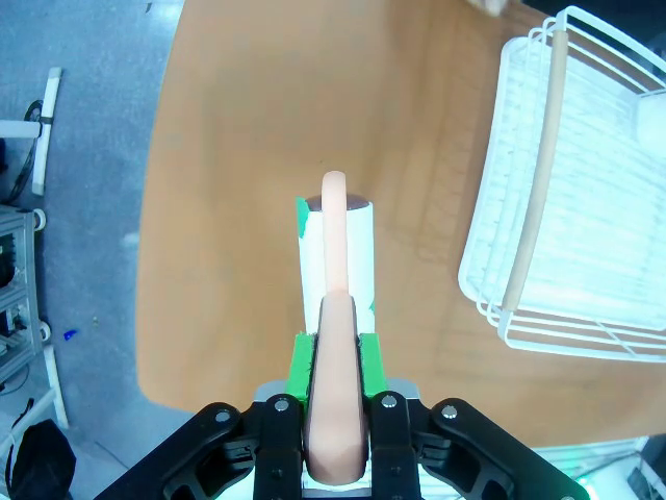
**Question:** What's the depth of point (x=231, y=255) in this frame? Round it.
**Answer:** About 40 centimetres.

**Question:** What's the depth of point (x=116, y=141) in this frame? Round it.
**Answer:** About 110 centimetres.

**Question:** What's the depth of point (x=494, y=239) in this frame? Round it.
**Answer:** About 40 centimetres.

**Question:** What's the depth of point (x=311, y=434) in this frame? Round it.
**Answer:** About 10 centimetres.

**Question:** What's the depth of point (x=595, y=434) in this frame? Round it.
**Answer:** About 48 centimetres.

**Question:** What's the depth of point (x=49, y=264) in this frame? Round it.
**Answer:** About 119 centimetres.

